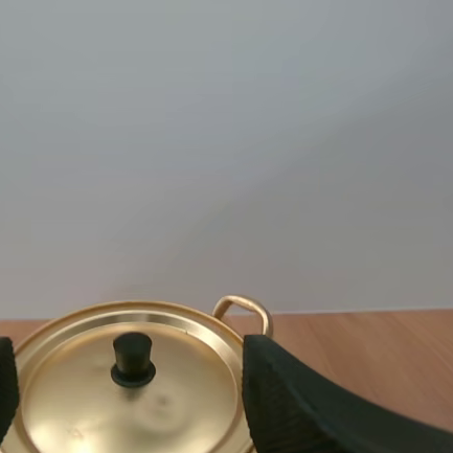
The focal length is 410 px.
Planning a pinch grasp: is the black knob narrower than the 0.01 m finger gap? Write 1 for yes and 0 for no. 0
how long is the thing, the black knob 0.032 m
In this picture, how far from the camera is the black knob? 0.234 m
